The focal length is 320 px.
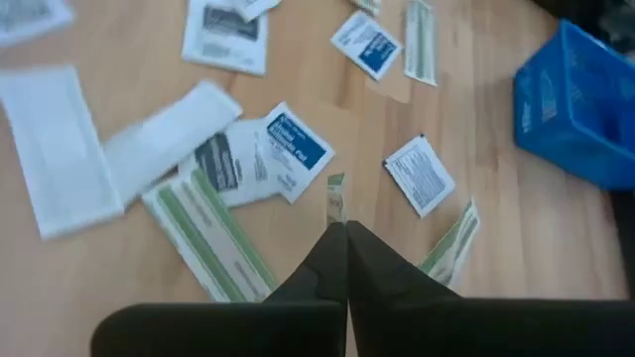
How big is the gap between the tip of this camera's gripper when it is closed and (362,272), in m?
0.03

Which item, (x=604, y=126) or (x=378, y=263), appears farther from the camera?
(x=604, y=126)

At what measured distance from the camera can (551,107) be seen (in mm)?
263

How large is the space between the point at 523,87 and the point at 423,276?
0.31m

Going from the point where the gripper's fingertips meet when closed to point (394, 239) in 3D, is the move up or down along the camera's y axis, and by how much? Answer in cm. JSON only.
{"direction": "down", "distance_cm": 2.2}

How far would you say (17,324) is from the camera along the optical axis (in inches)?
5.43

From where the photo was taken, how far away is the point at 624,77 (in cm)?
31.2

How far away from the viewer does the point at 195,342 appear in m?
0.04

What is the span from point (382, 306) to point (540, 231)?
11.00 inches

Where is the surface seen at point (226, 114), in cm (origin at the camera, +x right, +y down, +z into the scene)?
(-5.5, -4.1, 19.9)

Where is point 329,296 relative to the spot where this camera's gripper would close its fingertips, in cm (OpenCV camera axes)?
(-0.8, 0.3, -5.0)

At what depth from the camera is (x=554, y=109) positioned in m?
0.26

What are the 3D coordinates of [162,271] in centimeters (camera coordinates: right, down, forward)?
(-7.8, 4.7, 16.3)

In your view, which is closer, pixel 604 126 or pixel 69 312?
pixel 69 312

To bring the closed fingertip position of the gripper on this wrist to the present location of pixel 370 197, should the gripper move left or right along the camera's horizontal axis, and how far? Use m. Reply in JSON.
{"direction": "right", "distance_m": 0.028}

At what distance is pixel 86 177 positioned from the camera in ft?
0.53

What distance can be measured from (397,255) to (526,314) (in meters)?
0.04

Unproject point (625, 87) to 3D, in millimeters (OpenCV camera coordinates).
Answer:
(314, -93, 321)

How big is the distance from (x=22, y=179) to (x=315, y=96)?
0.17m

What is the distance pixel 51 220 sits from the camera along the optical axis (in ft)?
0.50

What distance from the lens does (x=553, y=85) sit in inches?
10.57

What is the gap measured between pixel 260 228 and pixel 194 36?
0.429ft

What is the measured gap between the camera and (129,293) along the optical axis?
0.16 meters

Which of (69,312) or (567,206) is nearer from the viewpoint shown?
(69,312)

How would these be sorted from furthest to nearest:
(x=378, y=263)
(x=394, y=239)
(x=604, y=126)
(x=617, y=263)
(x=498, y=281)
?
1. (x=604, y=126)
2. (x=617, y=263)
3. (x=498, y=281)
4. (x=394, y=239)
5. (x=378, y=263)

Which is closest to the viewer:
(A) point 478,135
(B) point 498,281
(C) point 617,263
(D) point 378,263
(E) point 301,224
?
(D) point 378,263

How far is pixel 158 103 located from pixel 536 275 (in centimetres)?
30.7
